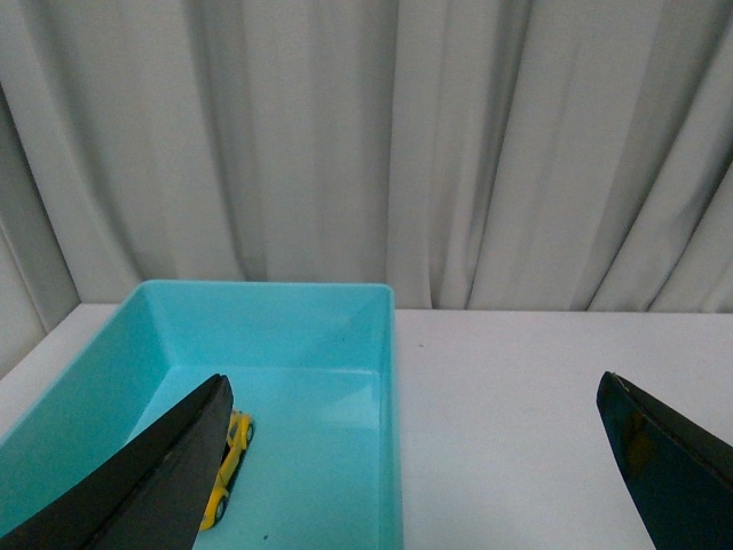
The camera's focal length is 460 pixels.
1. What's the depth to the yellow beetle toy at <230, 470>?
about 14 in
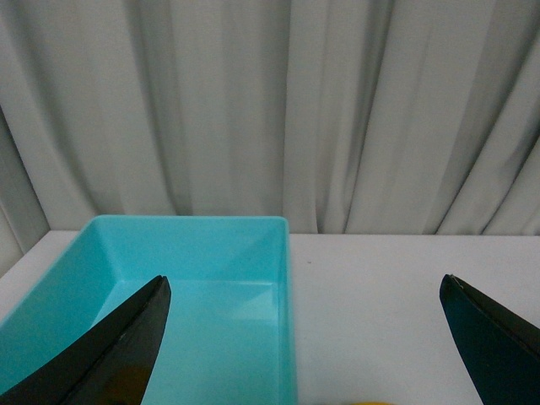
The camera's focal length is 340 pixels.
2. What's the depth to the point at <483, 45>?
about 15 in
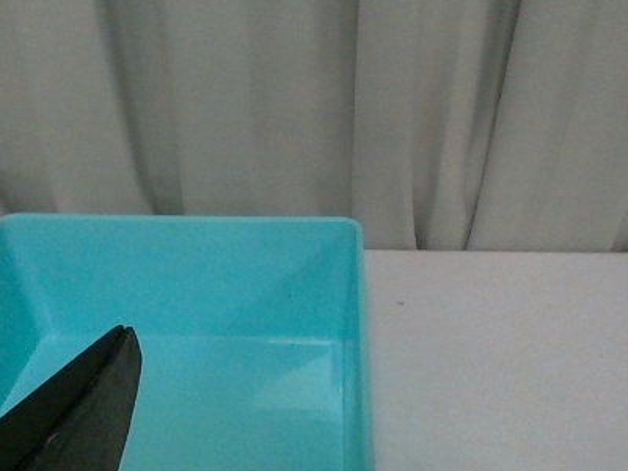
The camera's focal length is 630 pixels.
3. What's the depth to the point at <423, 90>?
about 18 in
